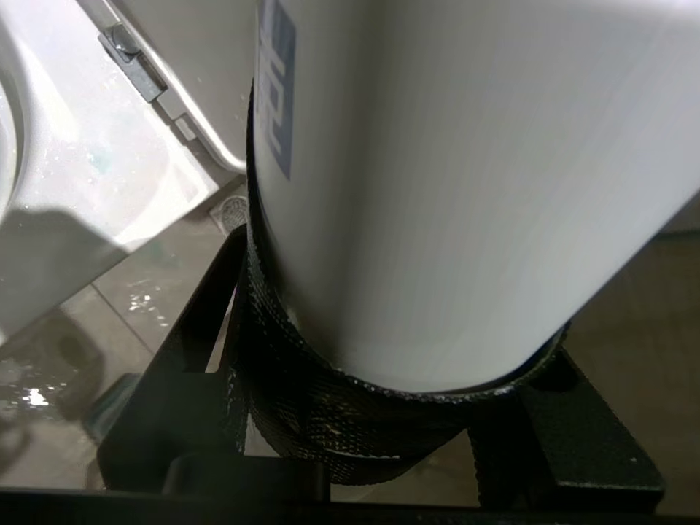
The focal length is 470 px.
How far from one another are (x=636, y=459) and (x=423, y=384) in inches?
1.34

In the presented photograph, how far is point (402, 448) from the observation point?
0.094m

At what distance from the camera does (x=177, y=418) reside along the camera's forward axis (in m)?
0.071

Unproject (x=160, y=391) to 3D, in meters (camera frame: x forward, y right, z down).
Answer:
(0.074, -0.032, 0.021)

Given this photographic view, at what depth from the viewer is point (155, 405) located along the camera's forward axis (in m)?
0.072

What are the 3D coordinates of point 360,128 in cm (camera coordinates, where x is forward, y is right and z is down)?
(5.0, 0.1, -1.4)

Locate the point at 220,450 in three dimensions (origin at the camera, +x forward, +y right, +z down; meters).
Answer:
(0.069, -0.020, 0.028)

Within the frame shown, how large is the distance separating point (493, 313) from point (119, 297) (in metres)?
0.757

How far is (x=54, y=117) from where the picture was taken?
1.031 ft

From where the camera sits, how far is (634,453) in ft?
0.249

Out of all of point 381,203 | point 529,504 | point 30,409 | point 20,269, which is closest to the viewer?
point 381,203

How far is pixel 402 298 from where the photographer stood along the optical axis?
0.205 feet

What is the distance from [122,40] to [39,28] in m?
0.055

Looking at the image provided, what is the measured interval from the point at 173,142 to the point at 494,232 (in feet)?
1.224

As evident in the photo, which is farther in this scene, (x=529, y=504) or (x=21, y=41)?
(x=21, y=41)

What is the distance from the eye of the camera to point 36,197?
0.304 metres

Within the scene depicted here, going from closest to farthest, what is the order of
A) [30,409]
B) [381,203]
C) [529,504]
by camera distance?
[381,203] → [529,504] → [30,409]

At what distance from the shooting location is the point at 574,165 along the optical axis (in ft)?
0.159

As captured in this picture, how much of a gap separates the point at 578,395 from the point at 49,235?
33.8 centimetres

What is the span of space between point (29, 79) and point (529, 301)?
37.1cm

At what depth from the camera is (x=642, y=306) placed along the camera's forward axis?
0.619m

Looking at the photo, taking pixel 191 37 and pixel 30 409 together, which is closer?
pixel 191 37
